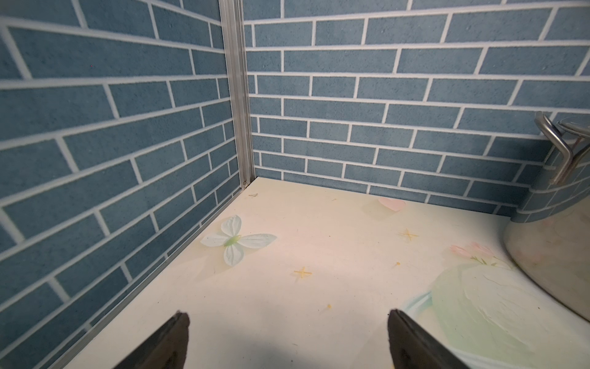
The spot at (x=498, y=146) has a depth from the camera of 37.1 cm.
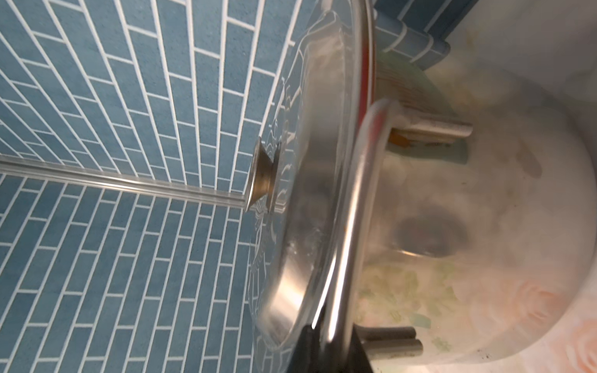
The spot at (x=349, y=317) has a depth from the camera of 7.0 cm.
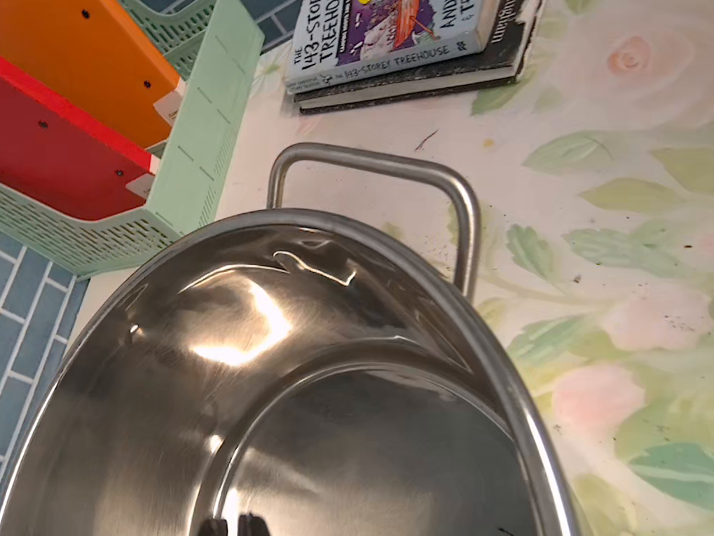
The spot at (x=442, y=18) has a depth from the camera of 41.6 cm.
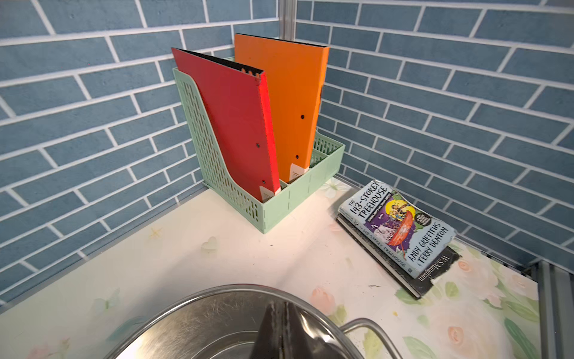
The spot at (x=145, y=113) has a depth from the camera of 40.0 cm.
